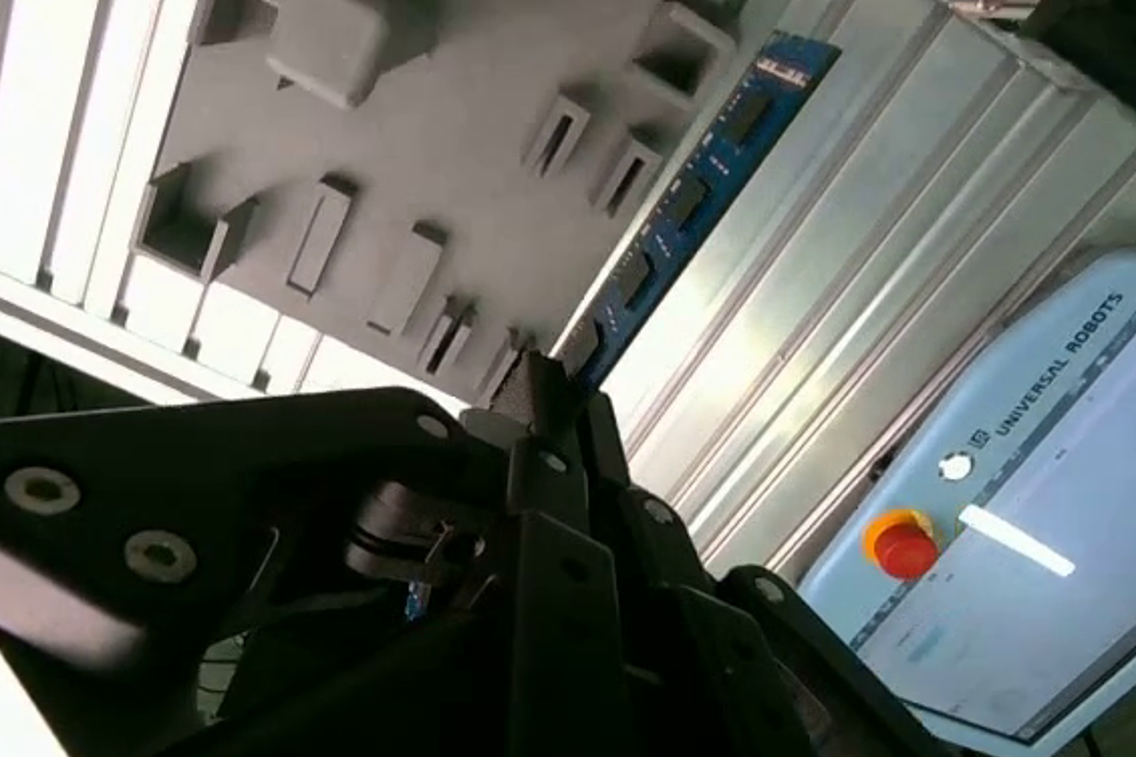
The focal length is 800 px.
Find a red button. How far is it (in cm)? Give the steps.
Position in the image: (903, 548)
Edges: (884, 531), (926, 572)
Size in the image = sqrt((926 - 884)^2 + (572 - 531)^2) = 59 px
True size: about 3.0 cm
Distance from the camera = focal length * true size / size in the image = 800 * 3.0 / 59 = 40.7 cm
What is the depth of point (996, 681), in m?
0.492
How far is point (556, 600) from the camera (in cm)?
8.7
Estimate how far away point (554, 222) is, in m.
0.378
